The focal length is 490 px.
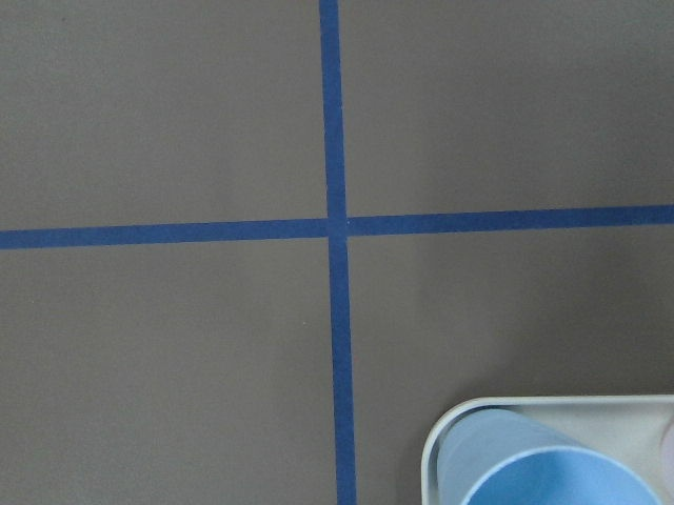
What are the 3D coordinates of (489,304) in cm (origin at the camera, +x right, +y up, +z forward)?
(7.8, -2.5, 25.1)

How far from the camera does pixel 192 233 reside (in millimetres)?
257

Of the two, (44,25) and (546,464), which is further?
(44,25)

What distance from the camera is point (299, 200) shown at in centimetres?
25.6

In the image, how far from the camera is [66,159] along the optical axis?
0.853ft

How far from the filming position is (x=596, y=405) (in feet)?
0.808

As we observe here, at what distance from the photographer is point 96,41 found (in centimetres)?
26.2

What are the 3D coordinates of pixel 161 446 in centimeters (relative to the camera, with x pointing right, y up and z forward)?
(-9.1, -9.9, 25.4)

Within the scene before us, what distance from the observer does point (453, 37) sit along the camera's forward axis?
0.841 feet

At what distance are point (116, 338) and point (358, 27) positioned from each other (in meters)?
0.207

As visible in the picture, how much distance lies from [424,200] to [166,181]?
0.445 ft

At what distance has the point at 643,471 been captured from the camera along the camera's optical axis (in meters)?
0.244

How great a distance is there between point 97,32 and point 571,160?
0.851 feet

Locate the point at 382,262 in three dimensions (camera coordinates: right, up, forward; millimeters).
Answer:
(23, -4, 254)

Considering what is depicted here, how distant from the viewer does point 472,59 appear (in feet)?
0.839

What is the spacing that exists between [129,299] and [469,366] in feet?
0.590

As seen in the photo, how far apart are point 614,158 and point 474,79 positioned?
83 millimetres

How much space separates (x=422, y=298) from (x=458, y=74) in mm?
118

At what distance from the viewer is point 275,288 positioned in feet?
0.835
